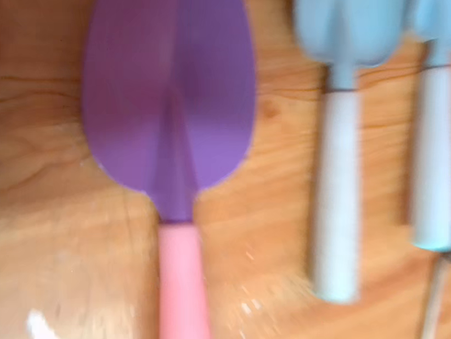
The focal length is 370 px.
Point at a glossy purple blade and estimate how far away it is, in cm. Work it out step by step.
Position in the image: (167, 76)
Opposite edges: (84, 62), (254, 62)
Apparent size = 254 - 84 = 170 px
Real size: about 6.8 cm
Distance = focal length * real size / apparent size = 370 * 6.8 / 170 = 14.8 cm
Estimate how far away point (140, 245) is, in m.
0.159
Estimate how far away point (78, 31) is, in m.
0.131
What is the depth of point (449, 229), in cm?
23.3
